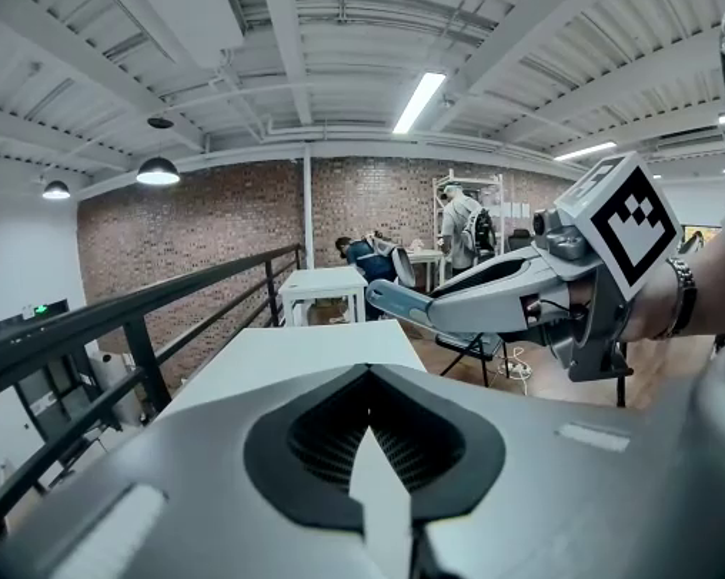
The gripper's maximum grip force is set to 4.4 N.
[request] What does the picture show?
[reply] A wide-angle view from a gripper shows white tables, a brick wall, two people in the background and another gripper device with a patterned marker cube on the right.
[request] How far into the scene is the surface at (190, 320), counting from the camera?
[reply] 3.12 m
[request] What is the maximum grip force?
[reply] The maximum grip force is 4.4 N.
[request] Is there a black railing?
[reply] Yes, a black railing runs along the left side.
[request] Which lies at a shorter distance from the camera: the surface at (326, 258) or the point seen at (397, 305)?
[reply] The point seen at (397, 305)
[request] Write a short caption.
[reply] A gripper's view of a bright workspace with white tables and a brick wall.
